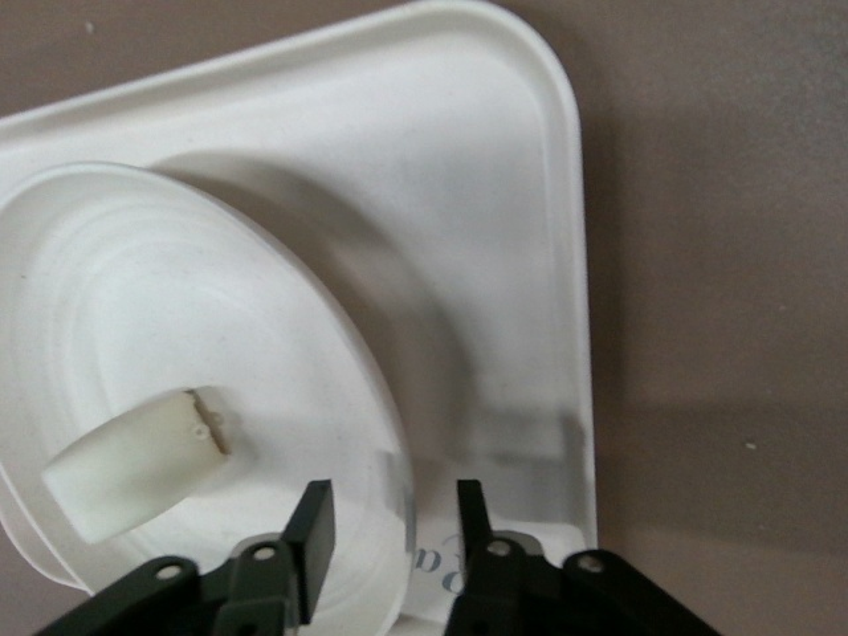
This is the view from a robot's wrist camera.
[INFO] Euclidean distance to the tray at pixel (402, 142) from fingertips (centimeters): 11.1
